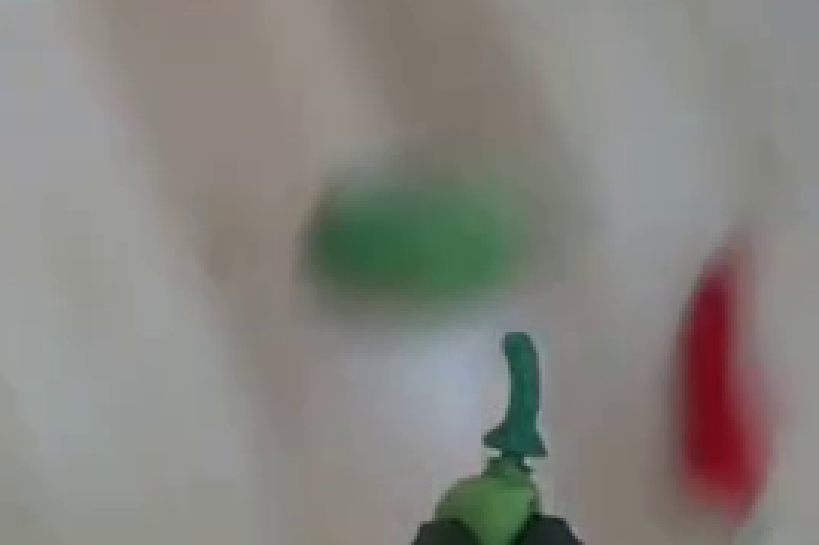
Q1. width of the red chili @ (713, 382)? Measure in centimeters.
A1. ~1.8 cm.

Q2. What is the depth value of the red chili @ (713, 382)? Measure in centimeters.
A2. ~20.0 cm.

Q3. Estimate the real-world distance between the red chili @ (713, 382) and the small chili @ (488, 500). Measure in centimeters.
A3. ~10.8 cm.

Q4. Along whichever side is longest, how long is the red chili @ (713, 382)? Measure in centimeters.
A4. ~5.2 cm.

